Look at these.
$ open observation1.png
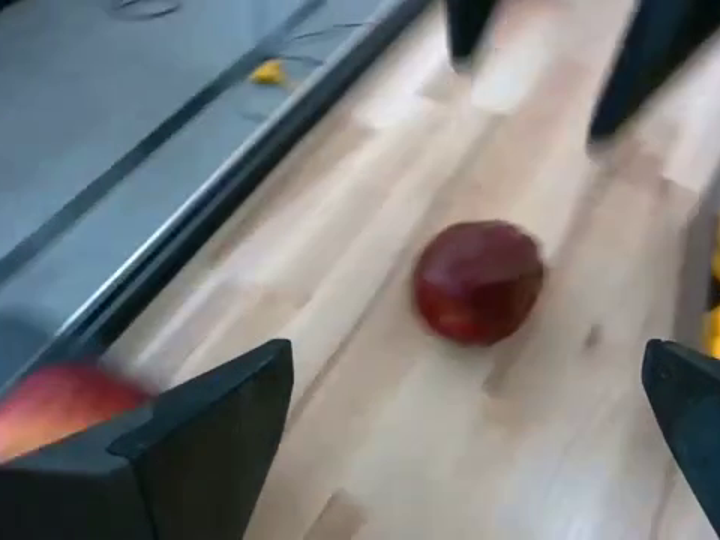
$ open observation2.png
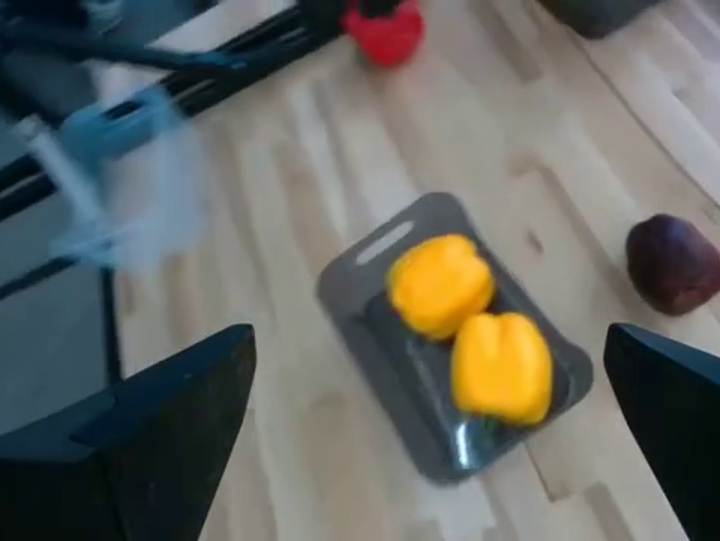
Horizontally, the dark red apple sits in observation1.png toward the right.
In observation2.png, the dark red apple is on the right.
